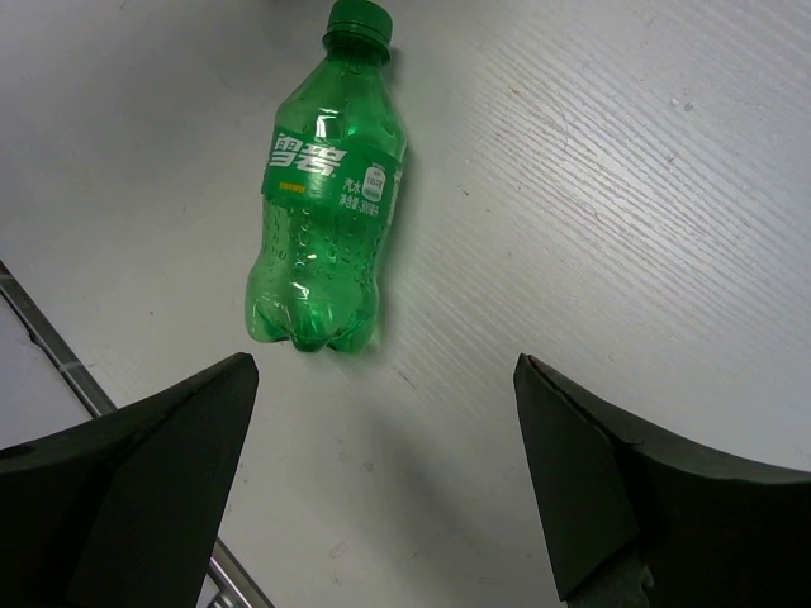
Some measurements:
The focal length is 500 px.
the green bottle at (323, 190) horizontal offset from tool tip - Left: 28 millimeters
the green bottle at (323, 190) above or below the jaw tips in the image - Above
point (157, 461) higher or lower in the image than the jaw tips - Lower
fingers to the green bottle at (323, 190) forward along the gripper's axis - 88 millimeters
